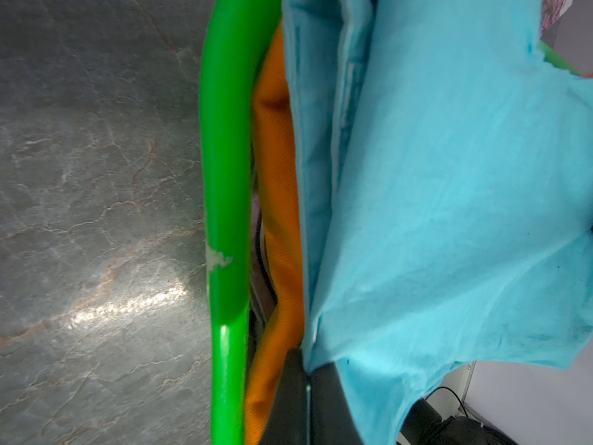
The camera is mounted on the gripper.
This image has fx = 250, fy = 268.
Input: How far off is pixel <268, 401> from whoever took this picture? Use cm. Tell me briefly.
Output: 11.0 centimetres from the camera.
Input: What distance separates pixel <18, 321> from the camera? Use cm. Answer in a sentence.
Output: It's 14.7 centimetres away.
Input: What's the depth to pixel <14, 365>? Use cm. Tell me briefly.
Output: 15.1 centimetres or so.
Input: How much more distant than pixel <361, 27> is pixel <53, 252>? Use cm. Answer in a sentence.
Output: My estimate is 8.5 centimetres.
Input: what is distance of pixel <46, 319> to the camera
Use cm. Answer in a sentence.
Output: The depth is 15.3 centimetres.
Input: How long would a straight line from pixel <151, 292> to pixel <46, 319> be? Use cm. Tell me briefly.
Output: Around 5.6 centimetres.
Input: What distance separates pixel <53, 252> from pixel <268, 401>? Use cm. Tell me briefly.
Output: Just about 14.5 centimetres.
